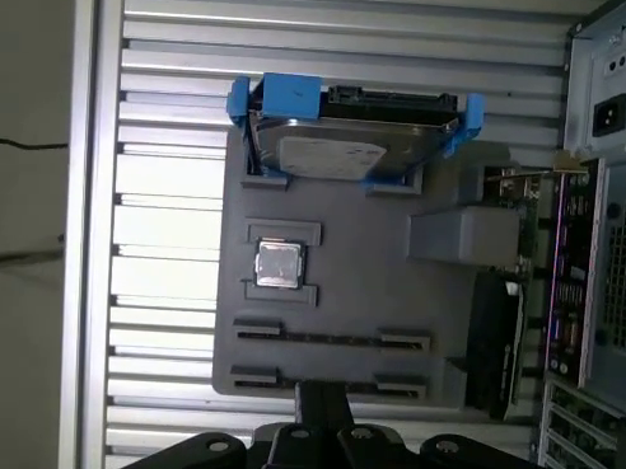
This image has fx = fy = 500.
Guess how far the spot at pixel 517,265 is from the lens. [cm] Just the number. 33.1
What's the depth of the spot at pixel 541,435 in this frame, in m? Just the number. 0.391
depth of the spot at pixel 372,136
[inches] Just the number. 10.0
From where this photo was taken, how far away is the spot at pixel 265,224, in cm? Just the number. 37.1
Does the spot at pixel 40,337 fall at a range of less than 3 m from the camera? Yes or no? Yes.
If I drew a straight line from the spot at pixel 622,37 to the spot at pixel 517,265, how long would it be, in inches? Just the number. 6.9
